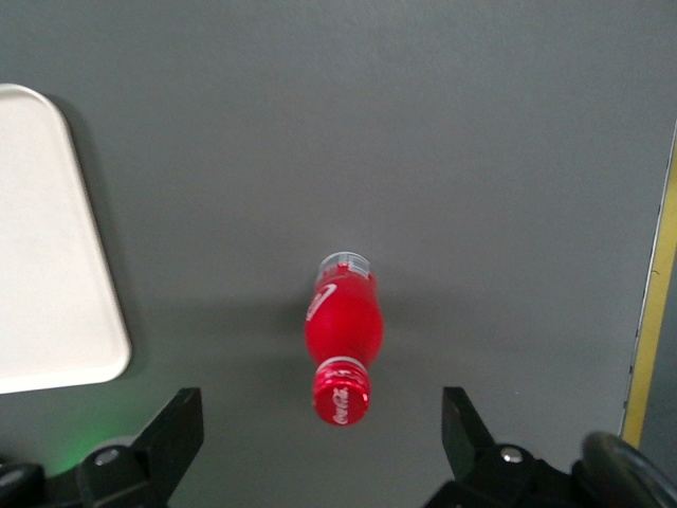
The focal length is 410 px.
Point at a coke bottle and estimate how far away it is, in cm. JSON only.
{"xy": [344, 322], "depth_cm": 24.0}
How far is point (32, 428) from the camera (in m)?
0.41
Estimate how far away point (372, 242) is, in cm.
36.0
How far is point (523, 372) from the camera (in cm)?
39.3
